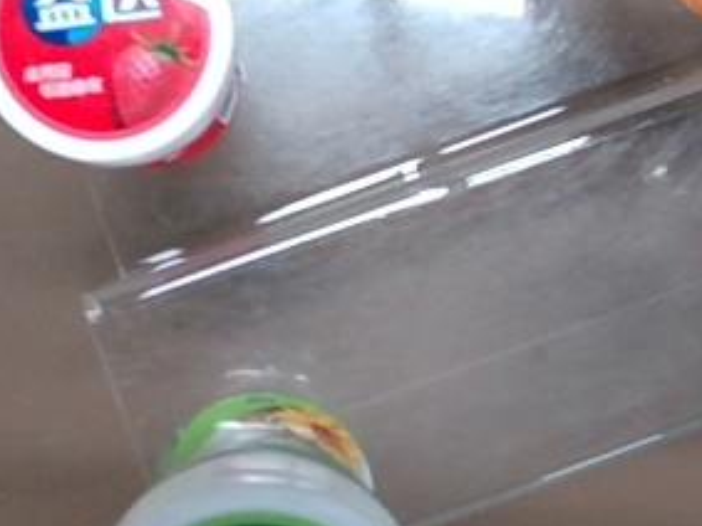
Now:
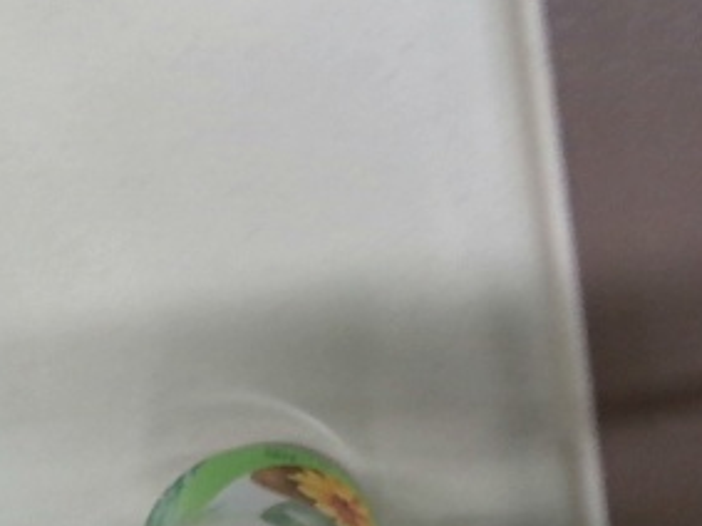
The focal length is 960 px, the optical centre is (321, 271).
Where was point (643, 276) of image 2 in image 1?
out of view
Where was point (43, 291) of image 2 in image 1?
out of view
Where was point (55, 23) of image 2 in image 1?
out of view
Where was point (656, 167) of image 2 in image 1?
out of view
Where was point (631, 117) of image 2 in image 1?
out of view
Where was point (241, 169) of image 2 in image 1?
out of view
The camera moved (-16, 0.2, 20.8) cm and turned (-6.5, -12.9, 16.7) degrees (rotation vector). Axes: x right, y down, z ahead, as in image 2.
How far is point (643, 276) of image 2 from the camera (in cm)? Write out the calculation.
In image 1: out of view, so can't triangulate
Estimated depth ≈ 19.1 cm
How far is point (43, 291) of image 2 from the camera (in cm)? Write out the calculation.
In image 1: out of view, so can't triangulate
Estimated depth ≈ 20.9 cm
